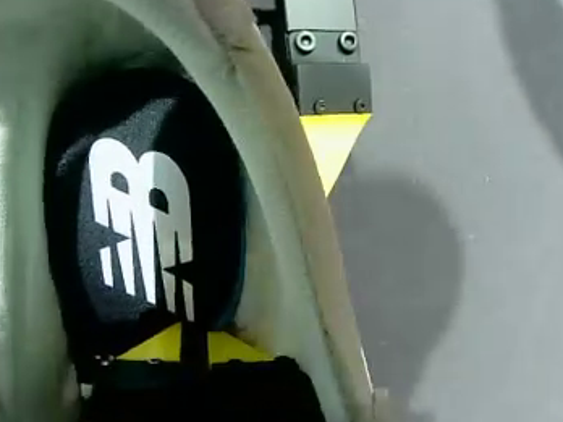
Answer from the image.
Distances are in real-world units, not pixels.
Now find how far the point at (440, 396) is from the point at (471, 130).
around 14.3 centimeters
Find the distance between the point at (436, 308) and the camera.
around 15.5 centimeters
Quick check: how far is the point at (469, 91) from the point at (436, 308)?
around 11.2 centimeters
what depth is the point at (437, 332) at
around 15.6 centimeters
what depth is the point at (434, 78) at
around 15.4 centimeters
